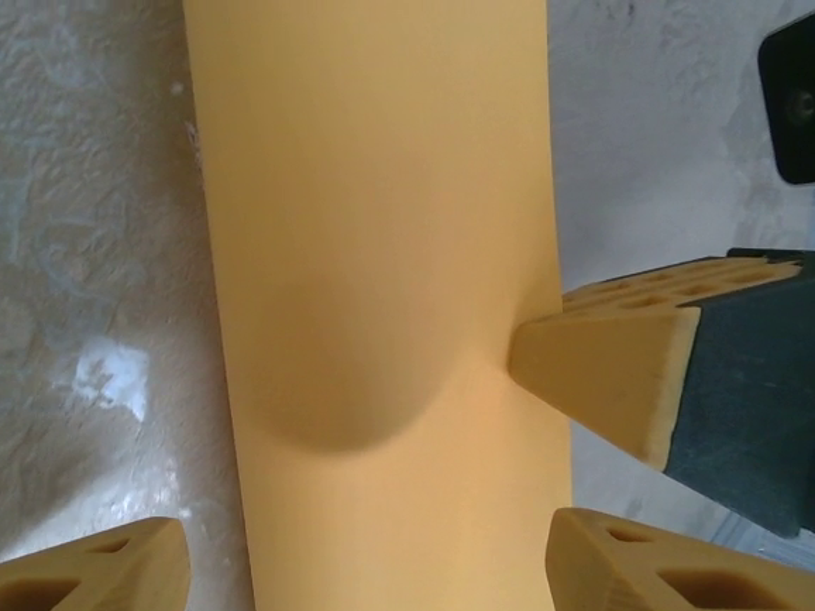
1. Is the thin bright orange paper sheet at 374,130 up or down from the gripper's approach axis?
Go up.
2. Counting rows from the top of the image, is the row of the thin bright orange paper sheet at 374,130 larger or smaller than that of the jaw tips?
The row number is smaller for the thin bright orange paper sheet at 374,130.
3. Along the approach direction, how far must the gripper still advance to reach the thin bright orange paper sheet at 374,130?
About 4.3 centimetres along the axis.
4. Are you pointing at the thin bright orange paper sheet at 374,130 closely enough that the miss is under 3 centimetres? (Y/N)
N.
